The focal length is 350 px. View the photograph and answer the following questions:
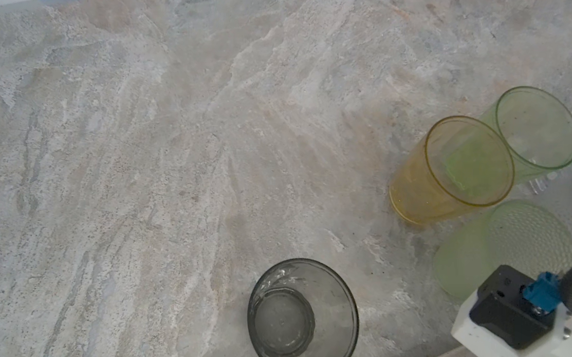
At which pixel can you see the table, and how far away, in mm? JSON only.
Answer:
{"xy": [25, 165], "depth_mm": 297}

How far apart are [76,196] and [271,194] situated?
0.595 feet

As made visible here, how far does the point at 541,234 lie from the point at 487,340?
0.114m

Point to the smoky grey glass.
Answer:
(302, 321)

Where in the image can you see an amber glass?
(451, 170)

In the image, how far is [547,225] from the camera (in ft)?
0.952

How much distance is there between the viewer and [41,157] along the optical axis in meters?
0.303

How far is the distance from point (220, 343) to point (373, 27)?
373mm

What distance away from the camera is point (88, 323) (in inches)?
10.22

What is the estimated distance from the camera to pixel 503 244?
272mm

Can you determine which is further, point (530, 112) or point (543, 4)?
point (543, 4)

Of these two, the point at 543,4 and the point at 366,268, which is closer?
the point at 366,268

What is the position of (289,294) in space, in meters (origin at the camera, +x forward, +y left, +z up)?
(0.301, -0.002, -0.097)

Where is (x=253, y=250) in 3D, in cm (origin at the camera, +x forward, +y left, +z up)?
(31.3, 3.1, -6.2)

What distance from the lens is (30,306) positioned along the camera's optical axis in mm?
255

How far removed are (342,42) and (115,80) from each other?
0.255 meters

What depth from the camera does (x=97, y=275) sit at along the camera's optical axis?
0.275 metres

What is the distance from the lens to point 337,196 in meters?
0.352

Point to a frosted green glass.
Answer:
(505,239)

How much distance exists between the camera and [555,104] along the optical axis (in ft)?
1.117
